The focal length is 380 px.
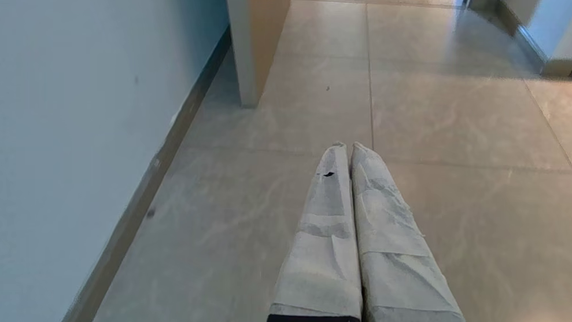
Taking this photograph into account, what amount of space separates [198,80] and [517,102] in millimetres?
1159

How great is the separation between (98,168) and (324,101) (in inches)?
30.92

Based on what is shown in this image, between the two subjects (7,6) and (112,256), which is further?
(112,256)

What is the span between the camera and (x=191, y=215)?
0.985 metres

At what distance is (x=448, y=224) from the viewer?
94.3 centimetres

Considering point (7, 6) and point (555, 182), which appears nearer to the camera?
point (7, 6)

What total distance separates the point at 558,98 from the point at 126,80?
146.4 centimetres

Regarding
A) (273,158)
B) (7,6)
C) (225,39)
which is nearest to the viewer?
(7,6)

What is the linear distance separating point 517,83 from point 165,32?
1.295m

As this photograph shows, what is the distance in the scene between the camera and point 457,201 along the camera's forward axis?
3.272ft

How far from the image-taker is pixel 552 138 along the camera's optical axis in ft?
3.886

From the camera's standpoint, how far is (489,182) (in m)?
1.045

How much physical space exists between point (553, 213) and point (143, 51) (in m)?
1.146

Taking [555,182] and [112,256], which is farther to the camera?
[555,182]

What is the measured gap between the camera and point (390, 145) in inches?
46.14

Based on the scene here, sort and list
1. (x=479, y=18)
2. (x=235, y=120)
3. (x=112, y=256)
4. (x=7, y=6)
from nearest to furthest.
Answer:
(x=7, y=6), (x=112, y=256), (x=235, y=120), (x=479, y=18)

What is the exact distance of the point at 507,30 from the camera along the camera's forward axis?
1.755 metres

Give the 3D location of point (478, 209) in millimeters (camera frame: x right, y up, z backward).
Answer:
(518, -132, -975)

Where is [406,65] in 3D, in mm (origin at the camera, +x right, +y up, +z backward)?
(496, 391, -1533)

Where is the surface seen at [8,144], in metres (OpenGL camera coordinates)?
(-0.413, 0.024, -0.589)

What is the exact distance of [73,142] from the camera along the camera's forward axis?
2.384 feet

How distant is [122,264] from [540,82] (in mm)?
1589

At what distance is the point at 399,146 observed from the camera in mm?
1167
